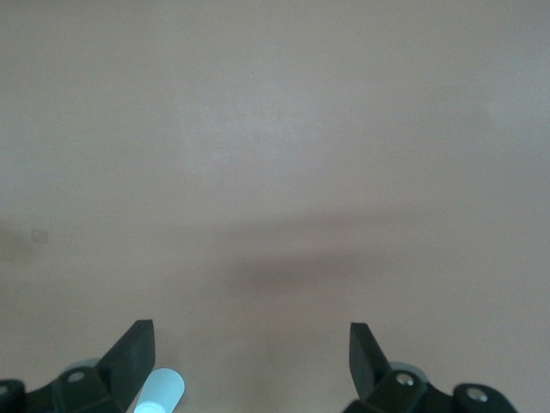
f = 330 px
How distant is point (445, 143) from the blue cup at (161, 391)?
[A] 44.1 inches
[B] 15.7 inches
[C] 73.9 inches
[D] 26.3 inches
Answer: [D]
How far is point (124, 26) from where the picture was taken?
[A] 22.0 inches
[B] 10.5 inches
Answer: [A]
Distance of point (445, 143) from camera < 35 inches?
[A] Yes
[B] No
Answer: [A]
Camera distance of the blue cup at (161, 391)?
[A] 15.8 inches
[B] 22.9 inches
[C] 33.2 inches
Answer: [B]
How far does the camera sit from point (315, 24)?
[A] 11.3 inches
[B] 83.7 inches
[C] 22.1 inches
[D] 43.0 inches
Answer: [C]
